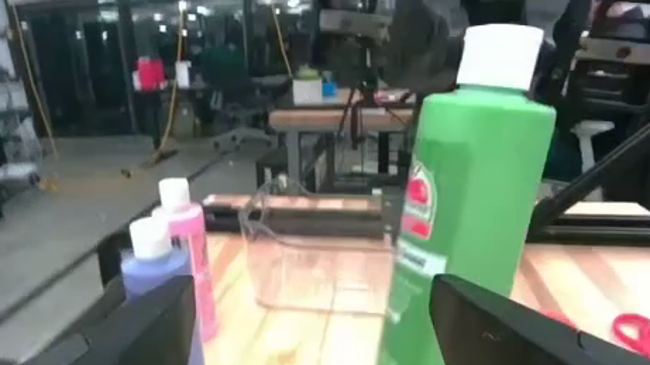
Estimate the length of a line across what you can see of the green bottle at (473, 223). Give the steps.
Real size: about 4.9 cm
Edges: (404, 207), (524, 236)
Apparent size = sqrt((524 - 404)^2 + (236 - 207)^2) = 123 px
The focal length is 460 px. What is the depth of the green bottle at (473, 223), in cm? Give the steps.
Depth = focal length * real size / apparent size = 460 * 4.9 / 123 = 18.3 cm
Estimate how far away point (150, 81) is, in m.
4.078
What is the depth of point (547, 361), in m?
0.069
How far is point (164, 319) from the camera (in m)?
0.082
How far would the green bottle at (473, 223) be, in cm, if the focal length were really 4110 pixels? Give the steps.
Depth = focal length * real size / apparent size = 4110 * 4.9 / 123 = 163.7 cm
